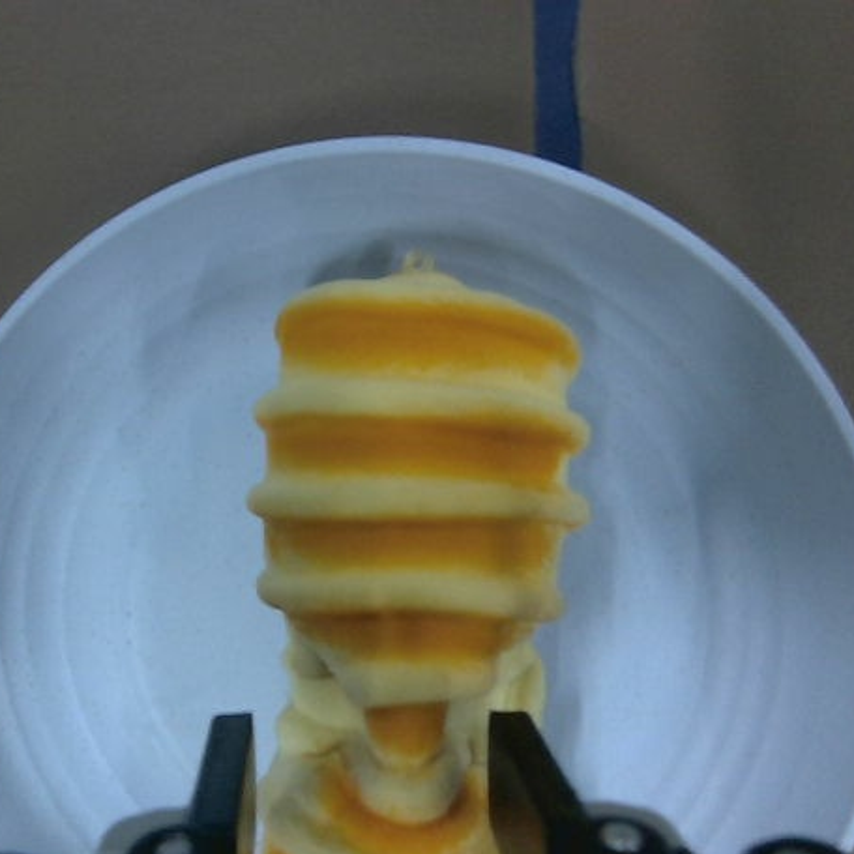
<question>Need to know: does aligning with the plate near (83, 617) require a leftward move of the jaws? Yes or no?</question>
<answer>yes</answer>
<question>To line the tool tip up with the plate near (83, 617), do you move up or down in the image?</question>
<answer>up</answer>
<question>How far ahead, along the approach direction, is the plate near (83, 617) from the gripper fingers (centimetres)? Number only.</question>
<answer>4.2</answer>
